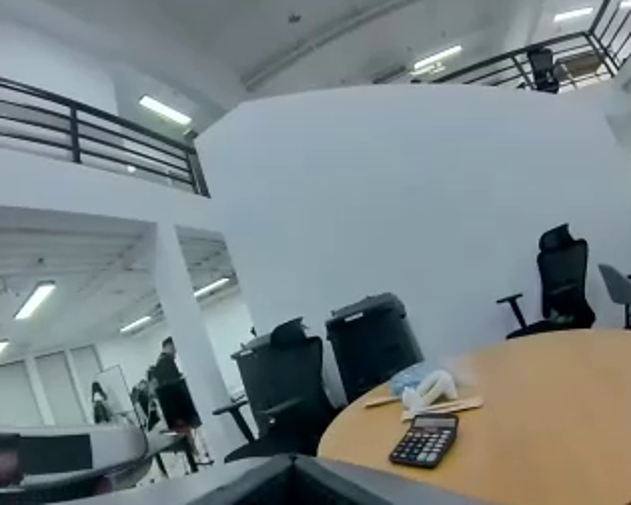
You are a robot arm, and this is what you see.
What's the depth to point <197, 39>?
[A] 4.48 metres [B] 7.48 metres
A
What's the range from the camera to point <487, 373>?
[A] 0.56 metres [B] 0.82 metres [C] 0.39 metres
B
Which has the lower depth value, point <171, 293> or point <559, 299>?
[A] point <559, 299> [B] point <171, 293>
A
